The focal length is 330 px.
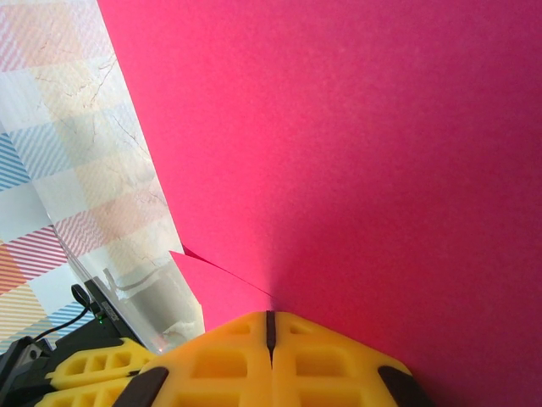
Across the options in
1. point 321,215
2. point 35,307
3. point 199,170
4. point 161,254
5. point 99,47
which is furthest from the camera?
point 35,307

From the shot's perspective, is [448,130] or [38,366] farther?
[38,366]

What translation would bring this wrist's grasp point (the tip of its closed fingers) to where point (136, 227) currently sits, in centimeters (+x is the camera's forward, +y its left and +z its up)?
(7.6, 6.8, 2.3)

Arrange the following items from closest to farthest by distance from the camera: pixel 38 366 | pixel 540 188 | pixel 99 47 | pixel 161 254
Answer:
pixel 540 188
pixel 99 47
pixel 161 254
pixel 38 366

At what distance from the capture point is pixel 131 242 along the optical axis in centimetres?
19.1

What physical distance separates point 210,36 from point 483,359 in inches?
2.87

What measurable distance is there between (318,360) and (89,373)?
0.164 meters

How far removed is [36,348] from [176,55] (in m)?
0.227

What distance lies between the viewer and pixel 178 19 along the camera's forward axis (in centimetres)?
6.7

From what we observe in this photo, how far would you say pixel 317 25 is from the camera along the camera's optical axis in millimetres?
47

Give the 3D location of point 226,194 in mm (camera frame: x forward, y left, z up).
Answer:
(85, 10, 3)

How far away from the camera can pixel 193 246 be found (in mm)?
114

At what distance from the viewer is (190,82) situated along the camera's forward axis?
7.4 cm

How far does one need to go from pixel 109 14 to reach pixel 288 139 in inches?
2.49

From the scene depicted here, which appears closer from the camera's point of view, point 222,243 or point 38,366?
point 222,243

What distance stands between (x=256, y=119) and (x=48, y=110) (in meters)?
0.205

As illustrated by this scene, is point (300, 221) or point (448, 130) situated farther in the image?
point (300, 221)

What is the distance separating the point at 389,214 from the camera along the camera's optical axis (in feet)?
0.172

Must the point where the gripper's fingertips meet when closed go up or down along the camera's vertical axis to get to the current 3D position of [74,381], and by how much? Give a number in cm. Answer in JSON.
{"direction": "down", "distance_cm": 5.9}

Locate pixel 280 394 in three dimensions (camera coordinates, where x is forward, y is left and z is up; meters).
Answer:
(0.055, -0.002, -0.032)

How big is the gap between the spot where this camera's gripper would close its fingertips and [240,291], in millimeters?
17

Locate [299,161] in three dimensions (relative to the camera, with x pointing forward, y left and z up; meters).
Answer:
(0.062, -0.006, 0.008)

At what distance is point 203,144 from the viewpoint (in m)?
0.082

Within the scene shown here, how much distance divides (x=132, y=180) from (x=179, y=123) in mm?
68

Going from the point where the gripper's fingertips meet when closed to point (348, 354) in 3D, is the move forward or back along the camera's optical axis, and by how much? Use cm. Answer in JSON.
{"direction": "back", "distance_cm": 2.5}

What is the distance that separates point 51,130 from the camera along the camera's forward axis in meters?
0.231

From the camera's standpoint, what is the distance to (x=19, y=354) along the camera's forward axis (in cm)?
20.5
